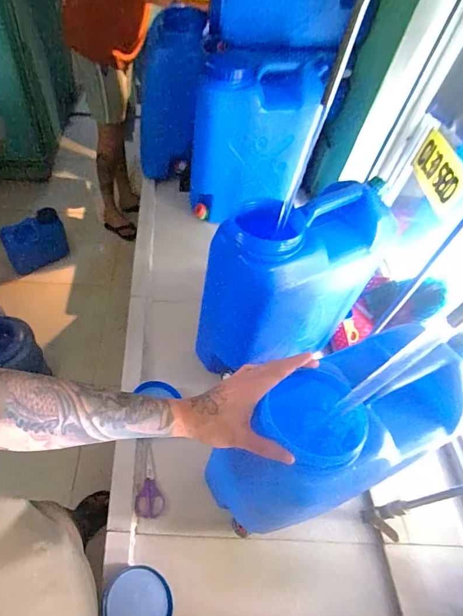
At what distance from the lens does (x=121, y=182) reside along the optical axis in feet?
7.762

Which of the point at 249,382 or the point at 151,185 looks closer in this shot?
the point at 249,382

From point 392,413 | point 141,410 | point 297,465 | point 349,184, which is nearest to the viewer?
point 141,410

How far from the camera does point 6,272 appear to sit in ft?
5.994

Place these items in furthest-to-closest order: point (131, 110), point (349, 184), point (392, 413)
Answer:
point (131, 110), point (349, 184), point (392, 413)

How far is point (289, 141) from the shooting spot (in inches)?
44.44

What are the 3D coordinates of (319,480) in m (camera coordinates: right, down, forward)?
(0.133, 0.292, 0.624)

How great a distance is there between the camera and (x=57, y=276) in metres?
1.855

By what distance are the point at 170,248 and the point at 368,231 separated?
680 millimetres

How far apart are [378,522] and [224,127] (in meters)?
1.038

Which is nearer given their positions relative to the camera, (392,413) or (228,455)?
(392,413)

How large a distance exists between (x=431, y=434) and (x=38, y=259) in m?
1.957

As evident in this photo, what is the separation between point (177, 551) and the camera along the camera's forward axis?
0.651 m

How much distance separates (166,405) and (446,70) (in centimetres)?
112.6

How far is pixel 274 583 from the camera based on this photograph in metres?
0.634

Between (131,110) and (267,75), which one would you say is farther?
(131,110)

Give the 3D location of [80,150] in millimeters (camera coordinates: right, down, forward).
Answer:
(-1028, -1008, 2400)

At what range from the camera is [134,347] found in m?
0.902

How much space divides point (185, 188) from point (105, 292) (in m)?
0.751

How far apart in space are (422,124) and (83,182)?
1.895 metres

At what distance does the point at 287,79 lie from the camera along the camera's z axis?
3.463 feet

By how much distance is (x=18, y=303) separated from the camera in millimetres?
1722

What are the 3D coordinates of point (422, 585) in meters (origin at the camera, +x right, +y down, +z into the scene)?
(0.340, 0.526, 0.716)
